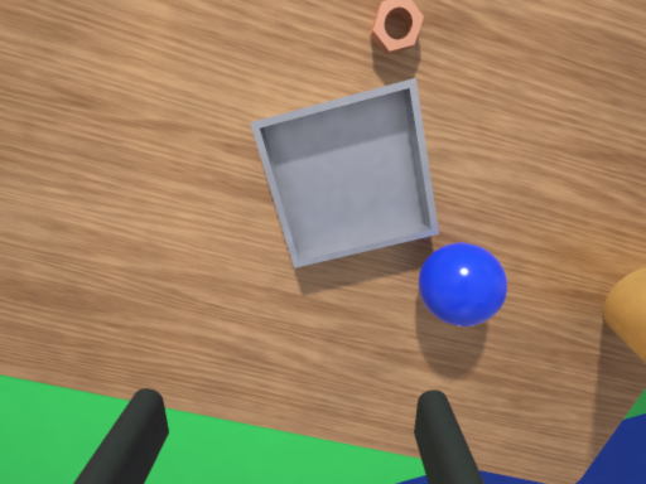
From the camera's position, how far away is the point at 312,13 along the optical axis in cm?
21.3

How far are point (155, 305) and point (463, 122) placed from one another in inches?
10.41

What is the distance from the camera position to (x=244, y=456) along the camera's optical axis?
0.335 metres

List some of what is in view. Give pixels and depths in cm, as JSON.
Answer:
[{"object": "tray", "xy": [350, 173], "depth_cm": 24.2}, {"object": "nut", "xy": [409, 18], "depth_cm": 20.7}, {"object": "ball", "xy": [462, 284], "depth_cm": 21.6}]

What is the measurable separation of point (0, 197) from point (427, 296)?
30.5 centimetres

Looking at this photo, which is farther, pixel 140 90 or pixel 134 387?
pixel 134 387

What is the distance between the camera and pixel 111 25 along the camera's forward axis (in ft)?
0.703

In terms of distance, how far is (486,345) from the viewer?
294 mm

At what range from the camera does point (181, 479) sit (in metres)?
0.345

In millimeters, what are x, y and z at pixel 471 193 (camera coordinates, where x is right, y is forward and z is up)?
(105, 250, 35)

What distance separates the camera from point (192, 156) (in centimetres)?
24.1

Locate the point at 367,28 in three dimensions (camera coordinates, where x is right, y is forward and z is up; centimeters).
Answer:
(2.7, 21.6, 13.1)

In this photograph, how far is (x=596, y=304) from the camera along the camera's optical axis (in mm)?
281

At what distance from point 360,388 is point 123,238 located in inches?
8.96

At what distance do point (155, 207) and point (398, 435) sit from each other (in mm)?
288

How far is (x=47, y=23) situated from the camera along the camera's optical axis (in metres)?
0.214

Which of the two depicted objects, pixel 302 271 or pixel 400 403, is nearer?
pixel 302 271

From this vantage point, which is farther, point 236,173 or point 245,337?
point 245,337
